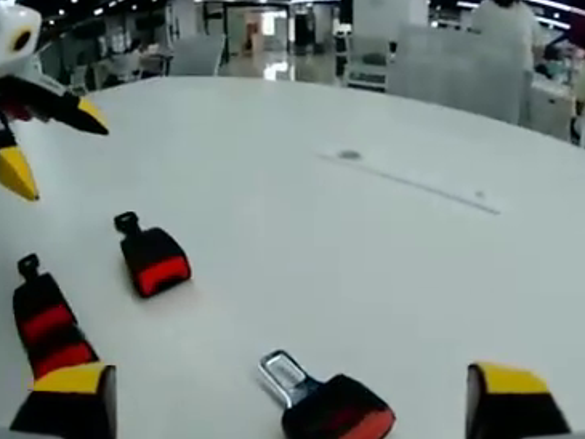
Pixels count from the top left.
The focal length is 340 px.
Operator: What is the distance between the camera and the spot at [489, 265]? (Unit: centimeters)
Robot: 30.3 centimeters
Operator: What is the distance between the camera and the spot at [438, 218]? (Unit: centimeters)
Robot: 38.0 centimeters
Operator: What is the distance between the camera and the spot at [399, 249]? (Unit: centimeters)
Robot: 32.7 centimeters
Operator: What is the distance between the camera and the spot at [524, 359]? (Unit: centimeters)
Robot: 20.3 centimeters
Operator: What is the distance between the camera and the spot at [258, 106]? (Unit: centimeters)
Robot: 87.0 centimeters
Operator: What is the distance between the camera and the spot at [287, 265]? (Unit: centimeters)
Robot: 30.7 centimeters
